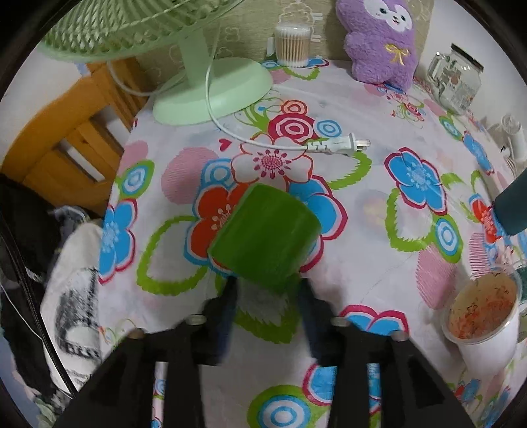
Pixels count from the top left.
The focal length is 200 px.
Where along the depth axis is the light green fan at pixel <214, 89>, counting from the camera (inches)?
7.6 inches
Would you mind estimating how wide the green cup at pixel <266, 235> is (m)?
0.049 meters
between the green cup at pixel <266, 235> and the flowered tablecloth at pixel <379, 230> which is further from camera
the flowered tablecloth
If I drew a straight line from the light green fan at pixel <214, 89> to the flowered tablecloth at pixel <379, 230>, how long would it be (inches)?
9.1 inches
